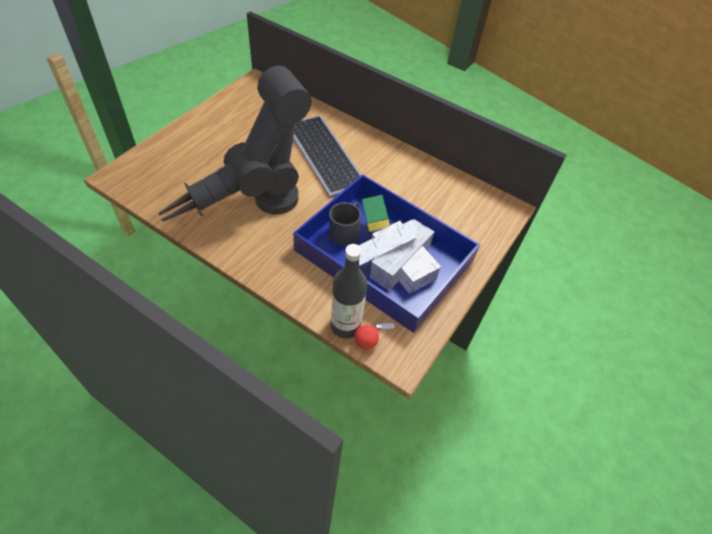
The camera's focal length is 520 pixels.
Input: I want the one farther from the camera, the point at x=367, y=126 or the box at pixel x=387, y=241.
Output: the point at x=367, y=126
Input: The point at x=357, y=298 vs the sponge at pixel x=376, y=213, which is nearer the lens?
Output: the point at x=357, y=298
Input: Let me know the depth of the point at x=452, y=497. (in m)
Output: approx. 1.96 metres
Input: Okay, how far behind the point at x=275, y=99 does the point at x=337, y=164 sit? (in m)
Output: approx. 0.40 metres
Input: How far is the sponge at pixel x=376, y=213 located from the box at pixel x=387, y=241? (in m)
Output: approx. 0.11 metres
Input: The keyboard at pixel x=325, y=155 is how far from the camera? (in m)
Output: approx. 1.64 metres
